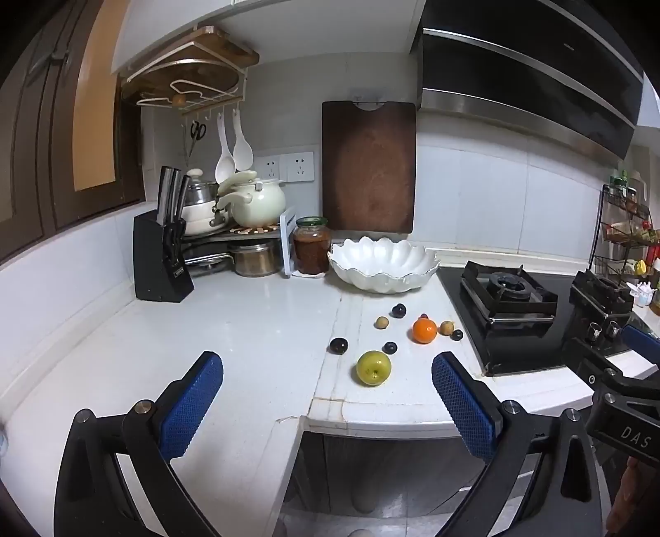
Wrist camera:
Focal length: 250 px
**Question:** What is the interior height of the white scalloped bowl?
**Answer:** 6.2 cm

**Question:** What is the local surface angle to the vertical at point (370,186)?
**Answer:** 1°

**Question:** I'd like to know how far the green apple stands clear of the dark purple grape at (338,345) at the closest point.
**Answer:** 5.8 cm

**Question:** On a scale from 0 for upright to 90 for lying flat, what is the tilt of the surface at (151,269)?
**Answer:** 1°

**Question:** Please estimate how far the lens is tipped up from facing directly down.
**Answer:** 68°

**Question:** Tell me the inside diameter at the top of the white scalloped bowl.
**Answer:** 26.7 cm

